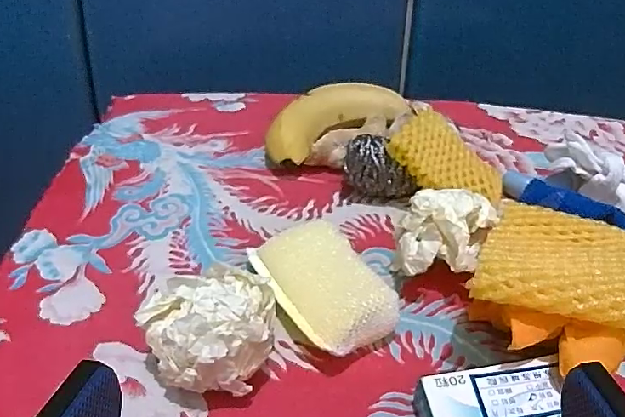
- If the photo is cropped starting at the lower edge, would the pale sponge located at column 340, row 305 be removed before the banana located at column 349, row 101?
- yes
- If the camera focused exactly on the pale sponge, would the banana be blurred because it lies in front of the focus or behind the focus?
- behind the focus
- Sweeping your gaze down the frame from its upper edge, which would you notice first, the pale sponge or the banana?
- the banana
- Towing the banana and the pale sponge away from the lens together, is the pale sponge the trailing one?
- yes
